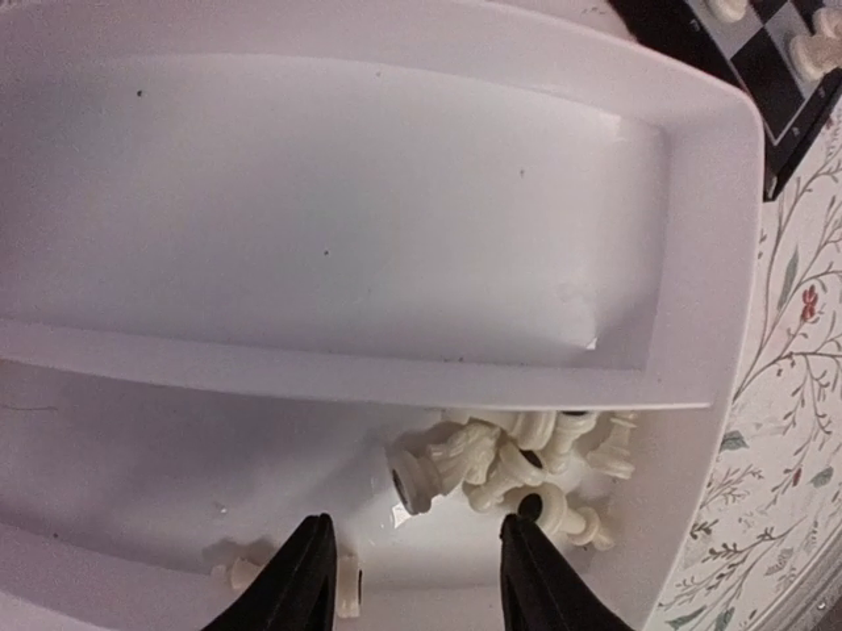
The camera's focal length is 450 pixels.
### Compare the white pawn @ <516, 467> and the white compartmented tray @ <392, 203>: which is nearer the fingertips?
white pawn

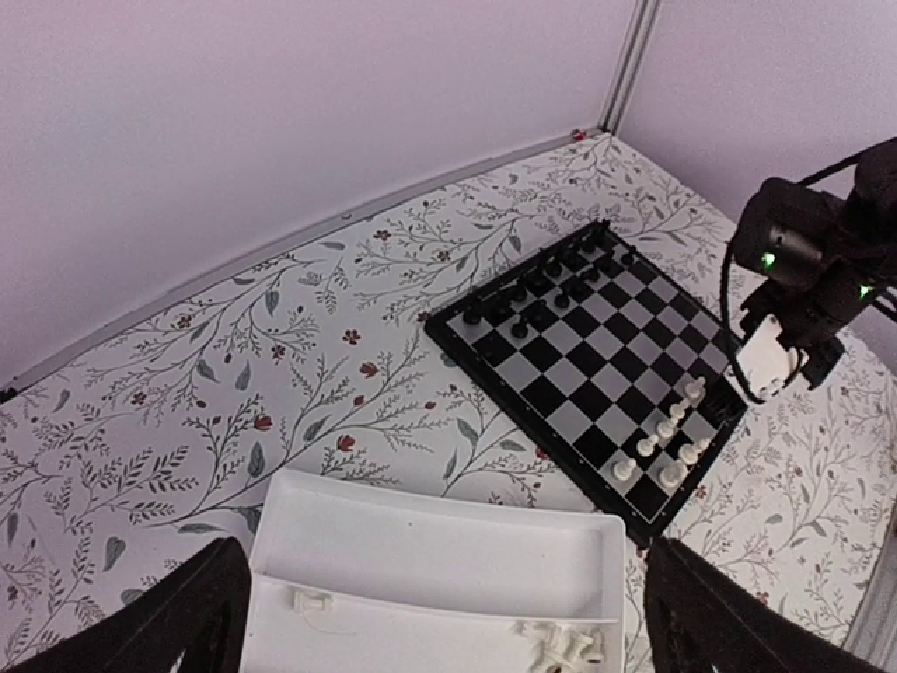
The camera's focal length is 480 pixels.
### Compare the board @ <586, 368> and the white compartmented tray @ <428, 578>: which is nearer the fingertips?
white compartmented tray

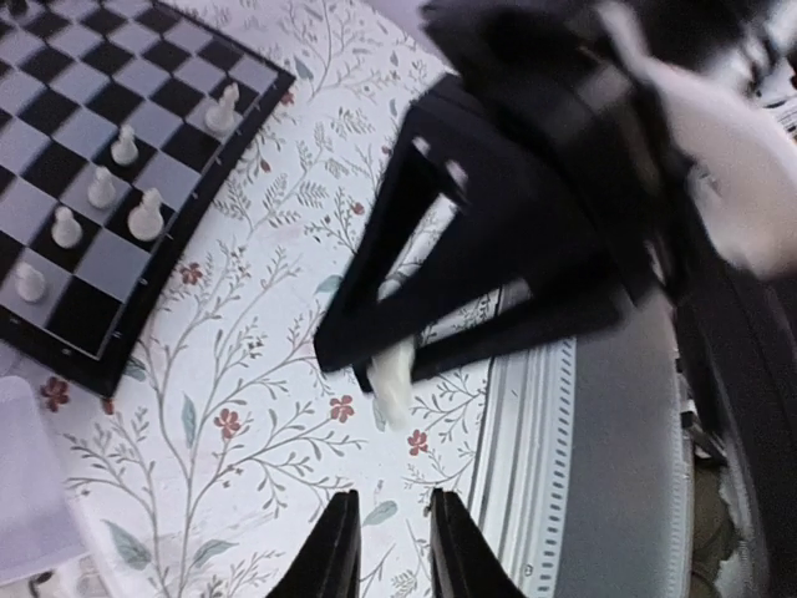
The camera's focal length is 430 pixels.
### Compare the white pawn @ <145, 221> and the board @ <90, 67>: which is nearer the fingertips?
white pawn

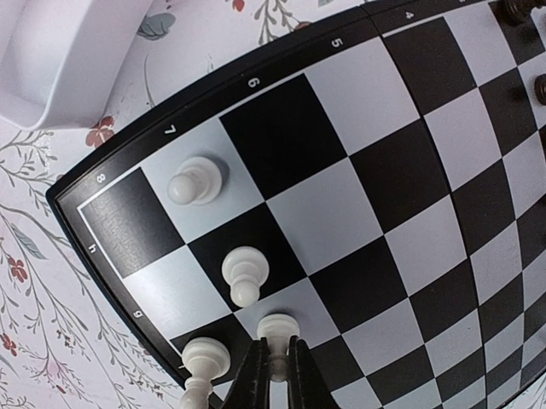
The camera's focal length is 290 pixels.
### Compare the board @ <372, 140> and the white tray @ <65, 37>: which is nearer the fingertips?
board

